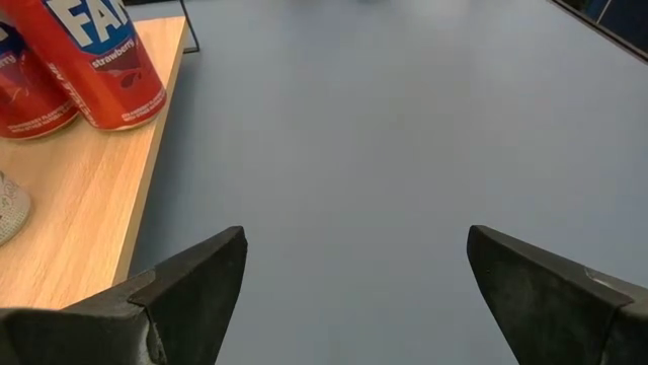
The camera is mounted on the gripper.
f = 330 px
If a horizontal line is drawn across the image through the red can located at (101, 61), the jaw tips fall below it.
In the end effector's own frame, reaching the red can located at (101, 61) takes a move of 170mm to the left, 61mm up and 149mm forward.
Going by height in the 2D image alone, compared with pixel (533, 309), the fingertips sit higher.
